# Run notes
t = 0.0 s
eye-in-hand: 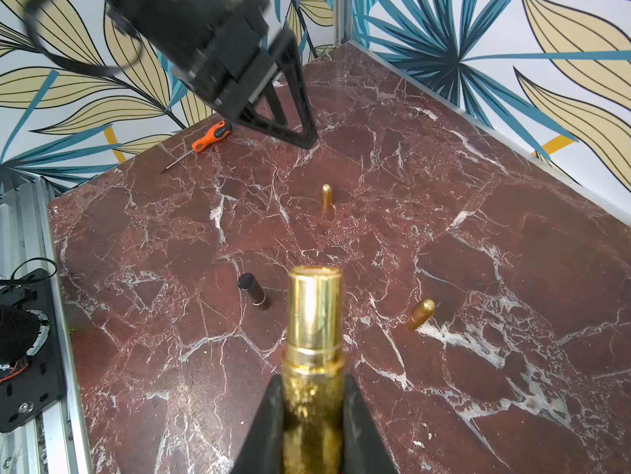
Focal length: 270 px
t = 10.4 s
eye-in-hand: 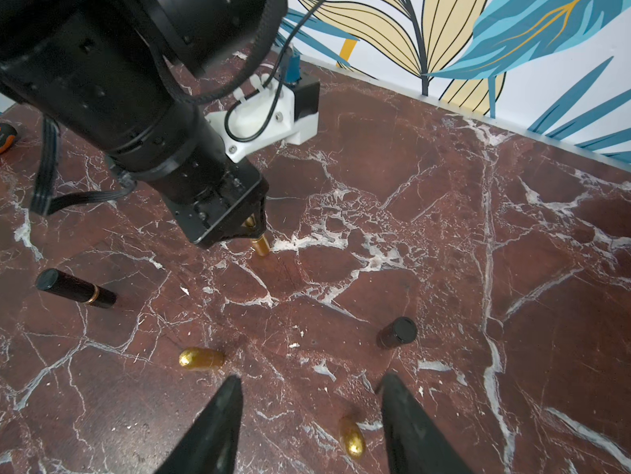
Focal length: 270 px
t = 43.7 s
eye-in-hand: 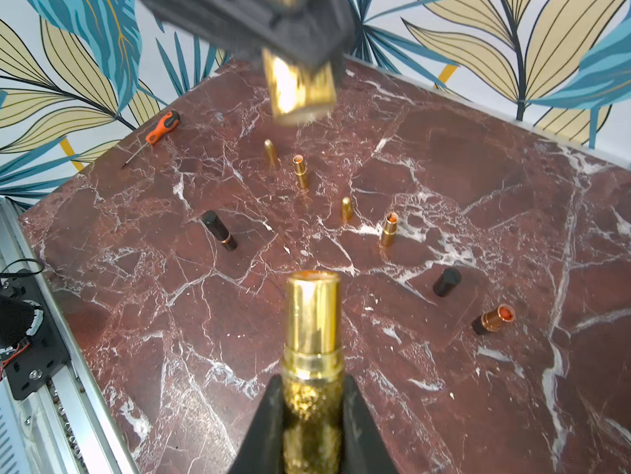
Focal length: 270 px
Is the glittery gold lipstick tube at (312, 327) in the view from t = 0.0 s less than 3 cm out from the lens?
No.
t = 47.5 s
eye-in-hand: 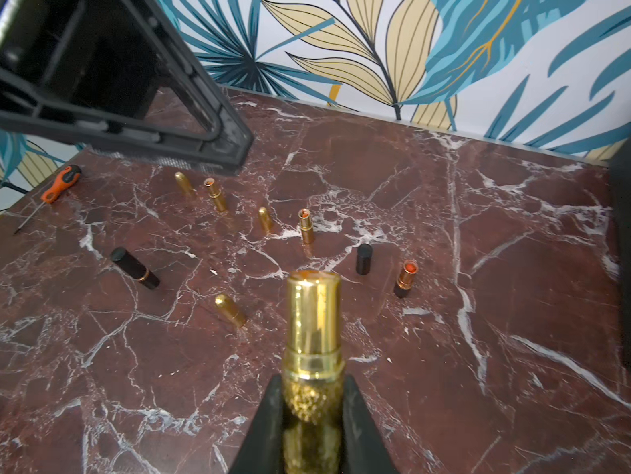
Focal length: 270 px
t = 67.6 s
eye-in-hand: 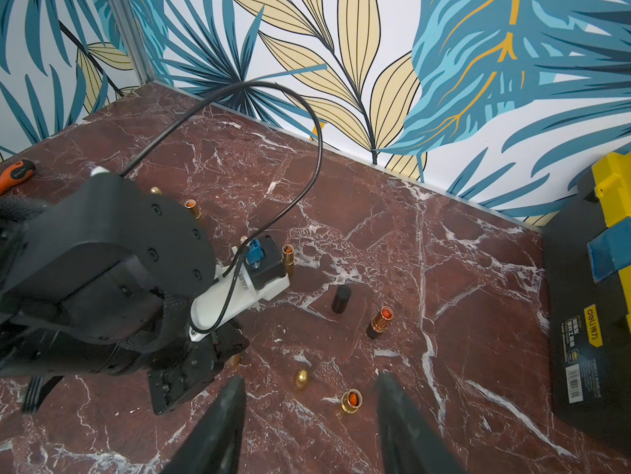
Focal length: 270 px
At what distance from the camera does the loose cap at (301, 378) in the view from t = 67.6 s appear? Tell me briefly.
About 30.8 cm.
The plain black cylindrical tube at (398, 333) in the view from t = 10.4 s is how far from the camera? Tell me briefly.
Roughly 22.4 cm from the viewpoint.
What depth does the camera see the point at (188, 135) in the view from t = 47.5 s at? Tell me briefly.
Around 10.0 cm.
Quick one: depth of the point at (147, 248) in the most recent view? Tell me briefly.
Roughly 12.4 cm.
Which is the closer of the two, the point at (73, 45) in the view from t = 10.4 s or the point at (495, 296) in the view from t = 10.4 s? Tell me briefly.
The point at (73, 45) in the view from t = 10.4 s is closest.
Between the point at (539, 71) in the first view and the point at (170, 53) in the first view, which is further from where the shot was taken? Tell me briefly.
The point at (539, 71) in the first view is further.
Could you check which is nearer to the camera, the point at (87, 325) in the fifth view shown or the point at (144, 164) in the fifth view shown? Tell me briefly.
Looks like the point at (87, 325) in the fifth view shown.
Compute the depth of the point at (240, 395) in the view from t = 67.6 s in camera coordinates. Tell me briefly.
Maybe 8.9 cm.
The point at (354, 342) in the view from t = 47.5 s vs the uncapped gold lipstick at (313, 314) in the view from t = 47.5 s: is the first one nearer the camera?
No.
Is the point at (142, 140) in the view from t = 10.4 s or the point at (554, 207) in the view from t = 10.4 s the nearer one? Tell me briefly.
The point at (142, 140) in the view from t = 10.4 s, I think.
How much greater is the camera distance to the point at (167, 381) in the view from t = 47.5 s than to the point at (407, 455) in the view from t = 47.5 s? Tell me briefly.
Something like 5.2 cm.
